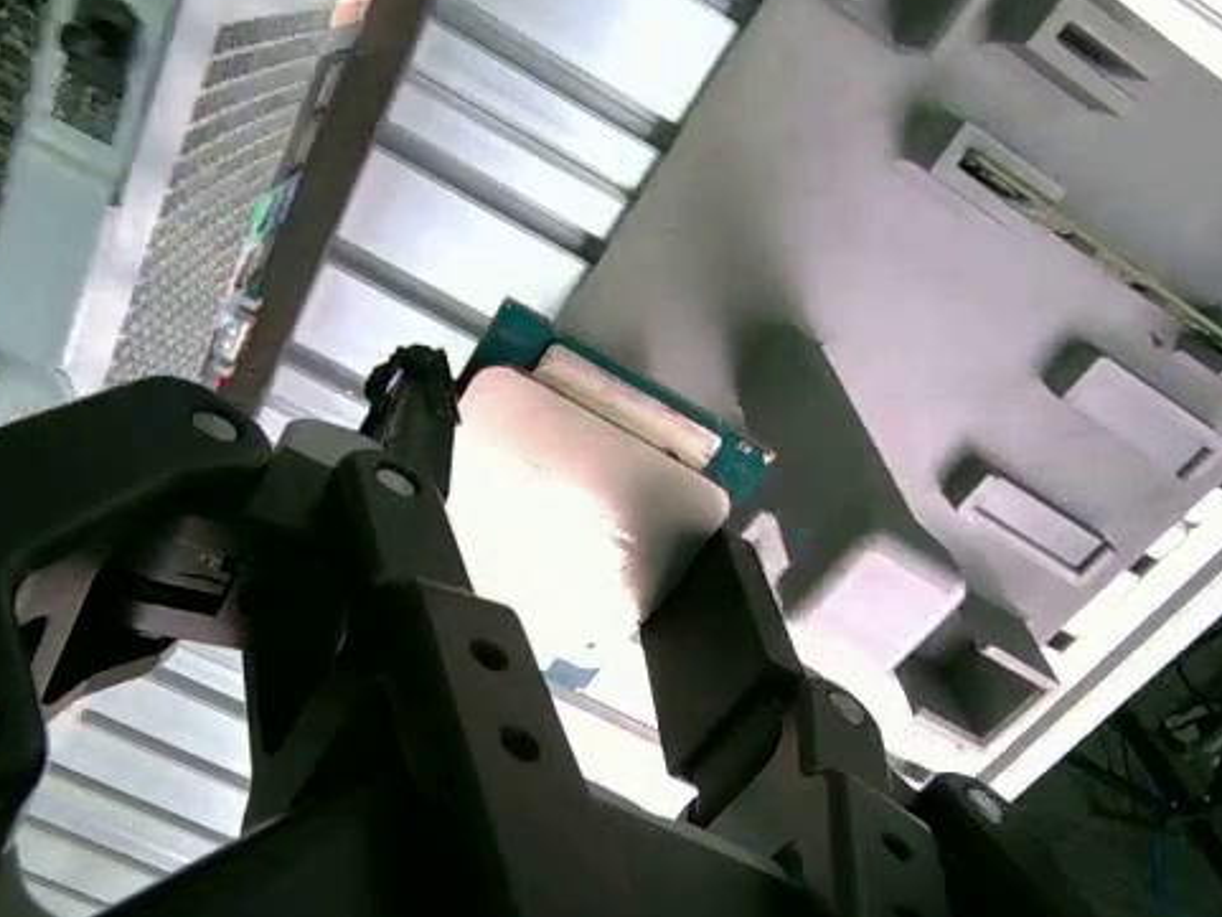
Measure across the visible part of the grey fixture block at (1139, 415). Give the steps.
Actual span ≈ 6.0 cm
Edge pixels: (1061, 360), (1210, 466)
Span in pixels = √((1210 - 1061)² + (466 - 360)²) = 183 px
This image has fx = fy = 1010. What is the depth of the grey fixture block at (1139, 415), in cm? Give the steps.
Depth = focal length · actual span / span in pixels = 1010 · 6.0 / 183 = 33.1 cm
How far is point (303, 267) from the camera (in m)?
0.310
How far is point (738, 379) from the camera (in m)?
0.330
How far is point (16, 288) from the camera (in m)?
0.162
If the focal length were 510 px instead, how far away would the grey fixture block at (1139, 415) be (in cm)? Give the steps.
Depth = focal length · actual span / span in pixels = 510 · 6.0 / 183 = 16.7 cm
